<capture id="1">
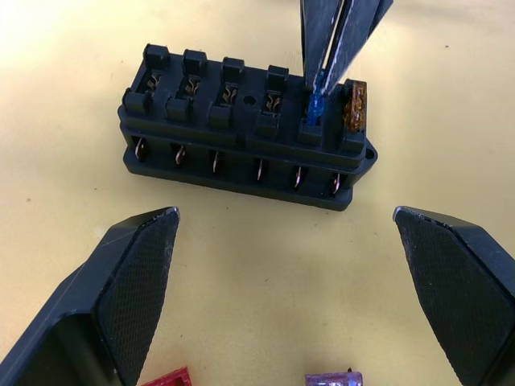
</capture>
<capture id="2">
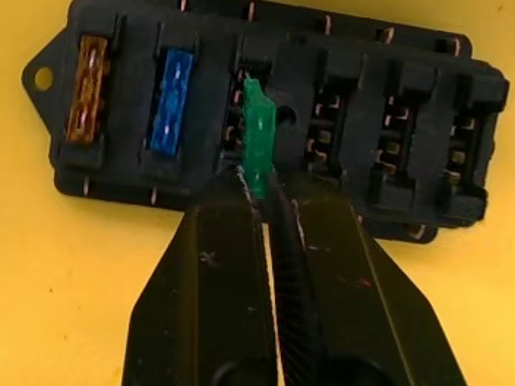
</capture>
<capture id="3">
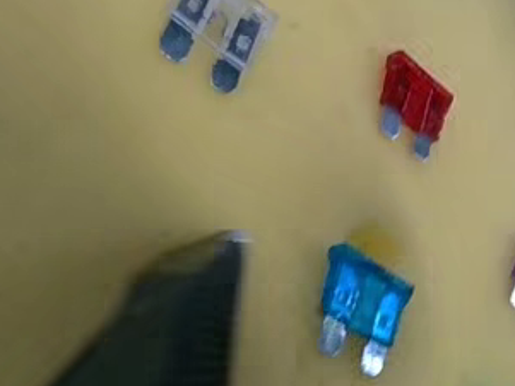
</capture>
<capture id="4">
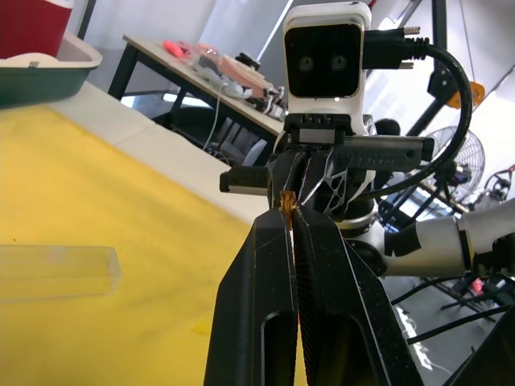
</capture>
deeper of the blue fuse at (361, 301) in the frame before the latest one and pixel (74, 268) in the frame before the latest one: the blue fuse at (361, 301) in the frame before the latest one
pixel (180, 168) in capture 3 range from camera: 99 mm
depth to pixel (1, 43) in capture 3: 92 mm
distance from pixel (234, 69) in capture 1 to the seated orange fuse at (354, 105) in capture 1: 47 mm
